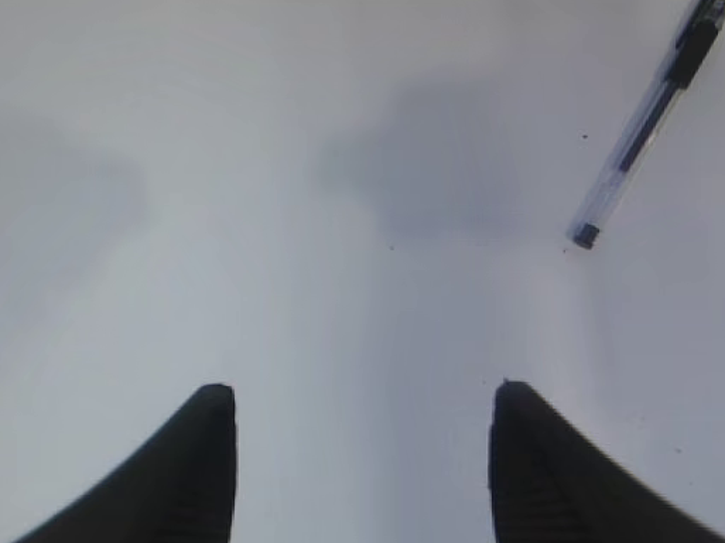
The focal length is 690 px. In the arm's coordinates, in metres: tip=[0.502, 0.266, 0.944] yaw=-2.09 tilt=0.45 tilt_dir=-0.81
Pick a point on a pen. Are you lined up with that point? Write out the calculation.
Pen: pixel (704, 26)
Where the gripper would land: (301, 352)
Error right in the picture ≈ 0.174 m
Error up in the picture ≈ 0.142 m
Picture right, in the arm's axes = (cos(yaw), sin(yaw)) = (cos(-2.09), sin(-2.09)) = (-0.496, -0.868)
Picture up, in the arm's axes = (-sin(yaw), cos(yaw)) = (0.868, -0.496)
Move = error right × picture right + error up × picture up = 0.174 × (-0.496, -0.868) + 0.142 × (0.868, -0.496) = (0.037, -0.221) m
Target = tip + move = (0.502, 0.266) + (0.037, -0.221) = (0.539, 0.045) m
Distance to move = √(0.037² + (-0.221)²) = 0.224 m
Lined up (within 0.02 m)? 0.224 ≥ 0.02, so no
